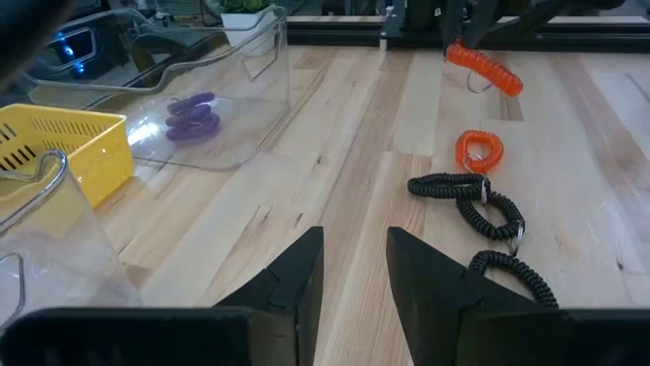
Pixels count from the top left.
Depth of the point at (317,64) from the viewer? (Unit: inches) About 20.4 in.
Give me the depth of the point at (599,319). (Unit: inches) About 1.4 in.
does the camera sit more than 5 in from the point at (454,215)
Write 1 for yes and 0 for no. 1
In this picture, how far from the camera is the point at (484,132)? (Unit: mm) About 327 mm.
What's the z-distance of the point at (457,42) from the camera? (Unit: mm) About 231 mm.
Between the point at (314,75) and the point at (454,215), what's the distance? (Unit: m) About 0.319 m.
